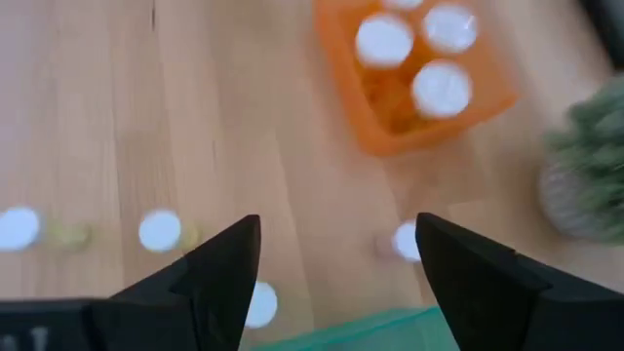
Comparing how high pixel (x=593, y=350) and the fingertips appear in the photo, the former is lower.
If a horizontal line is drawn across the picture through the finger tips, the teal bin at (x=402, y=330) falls below it.
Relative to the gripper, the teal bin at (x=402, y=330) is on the right.
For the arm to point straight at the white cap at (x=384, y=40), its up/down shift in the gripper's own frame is 69mm up.
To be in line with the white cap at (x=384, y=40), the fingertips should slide 50mm to the right.
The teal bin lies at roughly 261mm from the camera.
